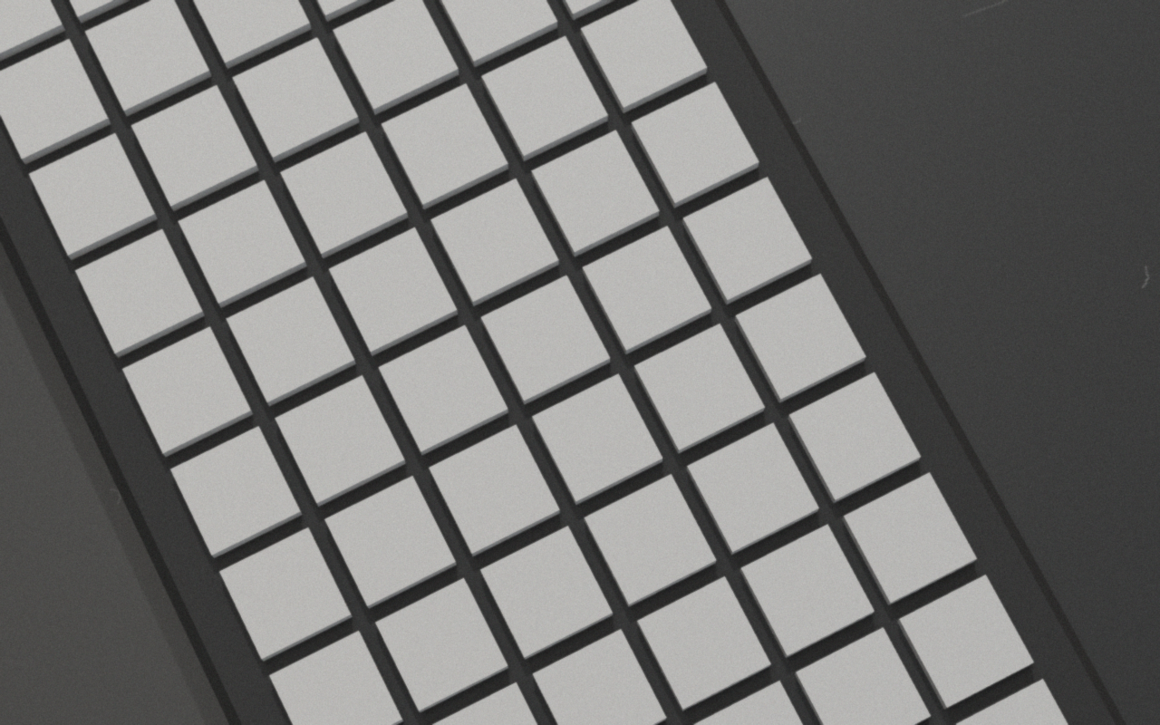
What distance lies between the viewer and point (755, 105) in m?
0.439

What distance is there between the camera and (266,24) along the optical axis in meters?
0.439

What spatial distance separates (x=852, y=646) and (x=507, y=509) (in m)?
0.060

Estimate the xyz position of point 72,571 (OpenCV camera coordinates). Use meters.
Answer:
(-0.086, 0.035, 0.434)

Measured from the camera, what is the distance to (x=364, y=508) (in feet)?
1.376

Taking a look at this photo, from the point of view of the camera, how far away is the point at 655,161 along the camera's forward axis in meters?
0.433

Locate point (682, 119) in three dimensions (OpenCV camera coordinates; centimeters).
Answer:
(1.7, -4.1, 43.5)

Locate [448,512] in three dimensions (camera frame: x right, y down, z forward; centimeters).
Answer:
(-2.2, 2.5, 42.2)

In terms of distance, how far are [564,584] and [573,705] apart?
0.020m

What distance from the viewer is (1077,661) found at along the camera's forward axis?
41.7 centimetres

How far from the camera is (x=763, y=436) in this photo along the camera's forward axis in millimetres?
422

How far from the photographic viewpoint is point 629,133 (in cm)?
43.8

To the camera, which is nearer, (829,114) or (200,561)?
(200,561)

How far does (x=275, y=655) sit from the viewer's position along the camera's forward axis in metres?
0.417

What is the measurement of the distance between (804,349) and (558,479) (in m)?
0.046

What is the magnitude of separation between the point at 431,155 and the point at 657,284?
1.74 inches

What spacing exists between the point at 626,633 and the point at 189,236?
0.099 metres

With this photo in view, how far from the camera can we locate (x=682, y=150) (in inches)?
17.08

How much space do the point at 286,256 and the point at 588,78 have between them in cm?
6.0
